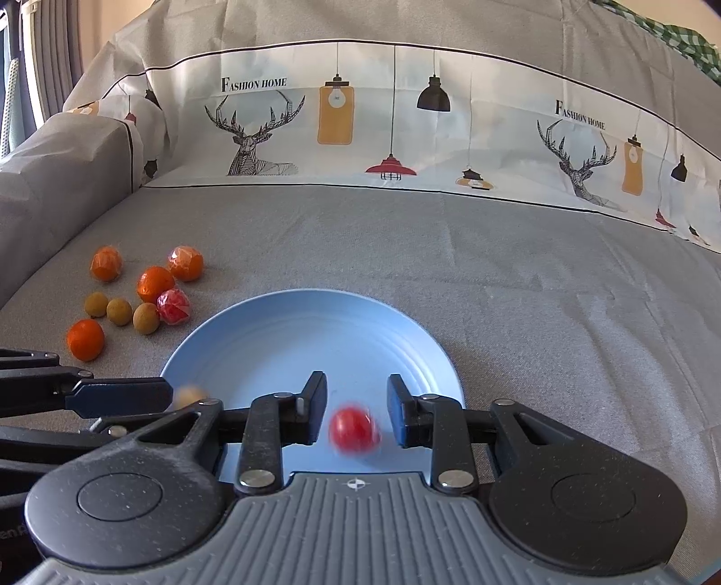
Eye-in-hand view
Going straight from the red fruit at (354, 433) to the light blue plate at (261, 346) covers 11.0 cm.
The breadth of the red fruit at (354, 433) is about 2.7 cm.
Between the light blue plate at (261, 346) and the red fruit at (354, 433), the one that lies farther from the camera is the light blue plate.
